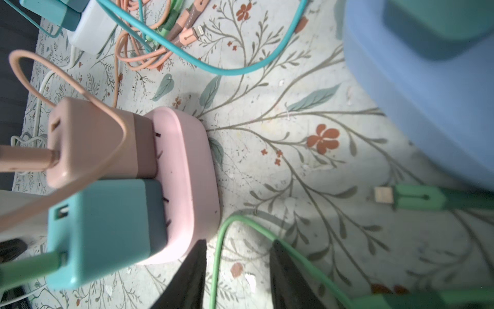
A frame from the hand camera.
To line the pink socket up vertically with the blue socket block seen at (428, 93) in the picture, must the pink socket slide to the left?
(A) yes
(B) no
B
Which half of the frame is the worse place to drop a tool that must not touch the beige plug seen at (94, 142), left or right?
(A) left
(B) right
A
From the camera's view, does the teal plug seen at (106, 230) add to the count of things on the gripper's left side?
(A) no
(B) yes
B
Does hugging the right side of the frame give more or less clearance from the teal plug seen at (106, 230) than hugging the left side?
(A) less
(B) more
B
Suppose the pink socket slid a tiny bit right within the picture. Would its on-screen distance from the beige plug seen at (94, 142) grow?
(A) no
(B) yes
B
